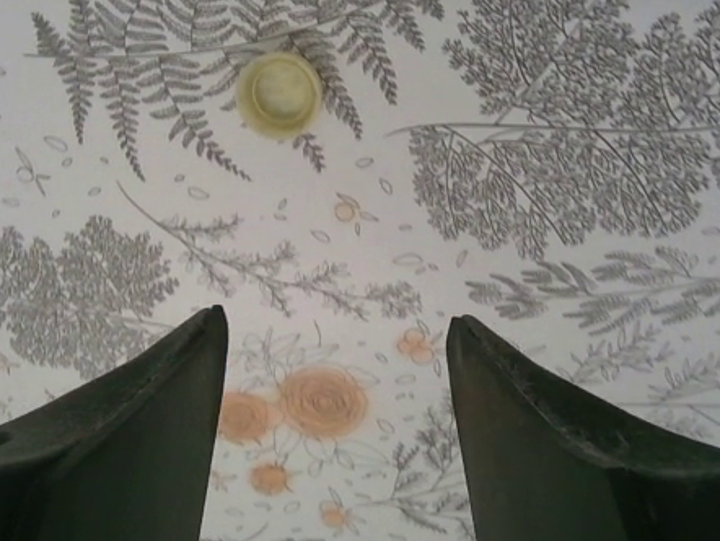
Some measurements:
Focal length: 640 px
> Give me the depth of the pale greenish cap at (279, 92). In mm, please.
230 millimeters
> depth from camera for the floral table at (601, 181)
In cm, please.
23.6 centimeters
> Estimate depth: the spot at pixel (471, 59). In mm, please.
221 millimeters
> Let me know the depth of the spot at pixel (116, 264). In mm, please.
271 millimeters
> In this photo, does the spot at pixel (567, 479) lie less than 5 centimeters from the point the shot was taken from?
no
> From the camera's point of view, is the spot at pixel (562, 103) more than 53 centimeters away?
no
